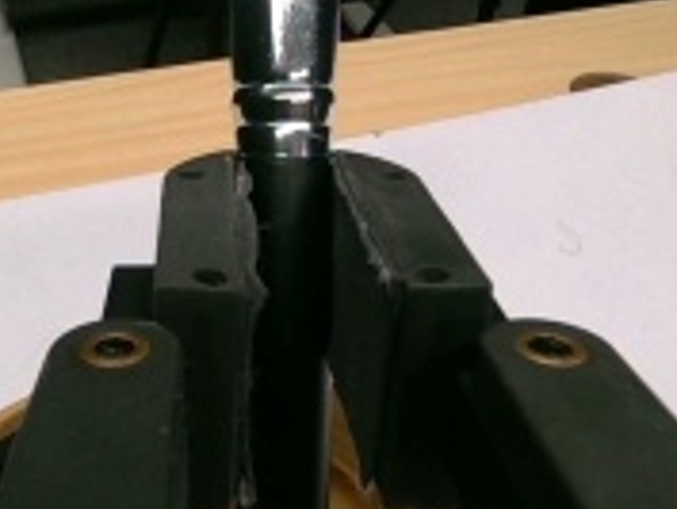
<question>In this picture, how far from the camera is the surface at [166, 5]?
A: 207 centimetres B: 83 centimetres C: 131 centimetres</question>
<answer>C</answer>
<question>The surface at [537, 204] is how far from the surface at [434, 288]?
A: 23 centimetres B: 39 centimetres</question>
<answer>A</answer>
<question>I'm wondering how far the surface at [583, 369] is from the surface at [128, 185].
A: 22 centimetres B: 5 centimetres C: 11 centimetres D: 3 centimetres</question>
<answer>A</answer>
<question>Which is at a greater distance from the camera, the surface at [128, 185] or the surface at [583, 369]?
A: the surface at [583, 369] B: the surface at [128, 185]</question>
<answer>B</answer>
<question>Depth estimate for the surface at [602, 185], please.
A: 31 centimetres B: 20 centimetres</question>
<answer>A</answer>
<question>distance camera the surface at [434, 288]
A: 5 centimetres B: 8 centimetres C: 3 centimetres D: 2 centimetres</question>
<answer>B</answer>
